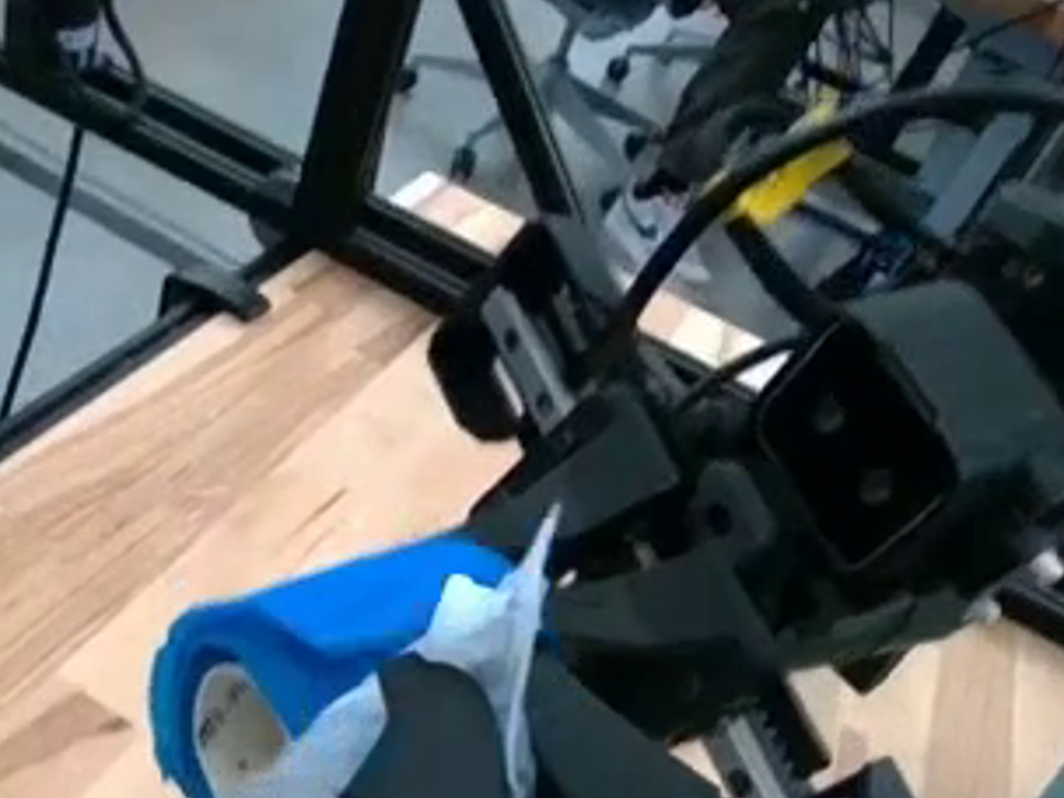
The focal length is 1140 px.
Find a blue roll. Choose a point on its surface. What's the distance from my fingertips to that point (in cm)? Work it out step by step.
Where the fingertips would meet: pixel (489, 714), depth ≈ 10.9 cm
Blue roll: pixel (271, 652), depth ≈ 17.8 cm
Ahead = object depth − fingertip depth = 17.8 − 10.9 = 6.9 cm
Right of the fingertips ≈ -2.7 cm
Down from the fingertips ≈ 0.2 cm
Straight-line distance = √(ahead² + right² + down²) = √(6.9² + (-2.7)² + 0.2²) = 7.4 cm
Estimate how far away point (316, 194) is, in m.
0.748
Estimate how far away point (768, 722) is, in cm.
25.1
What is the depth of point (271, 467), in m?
0.588
